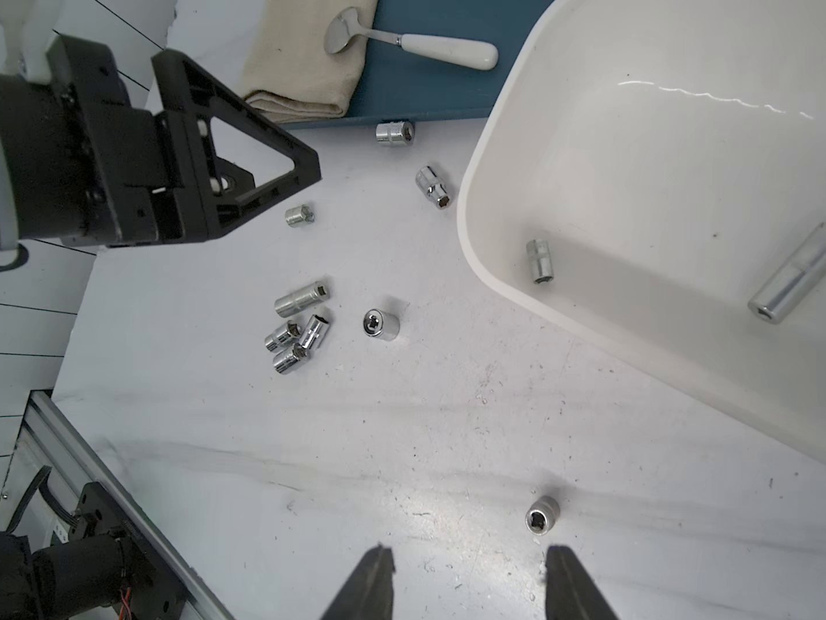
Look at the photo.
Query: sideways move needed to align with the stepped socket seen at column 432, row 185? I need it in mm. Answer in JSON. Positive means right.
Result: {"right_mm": -30}
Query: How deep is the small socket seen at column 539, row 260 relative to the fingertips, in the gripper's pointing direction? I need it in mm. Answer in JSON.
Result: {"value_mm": 180}
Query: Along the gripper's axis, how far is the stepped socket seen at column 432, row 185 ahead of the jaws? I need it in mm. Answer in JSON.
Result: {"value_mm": 241}
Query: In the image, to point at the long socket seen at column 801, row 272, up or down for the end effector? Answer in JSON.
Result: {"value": "up"}
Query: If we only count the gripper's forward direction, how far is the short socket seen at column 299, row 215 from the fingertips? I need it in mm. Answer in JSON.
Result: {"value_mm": 292}
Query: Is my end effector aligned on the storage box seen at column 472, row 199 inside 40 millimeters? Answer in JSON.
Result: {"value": false}
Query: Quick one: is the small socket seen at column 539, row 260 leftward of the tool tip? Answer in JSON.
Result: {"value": false}
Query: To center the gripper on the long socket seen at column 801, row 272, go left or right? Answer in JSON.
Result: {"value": "right"}
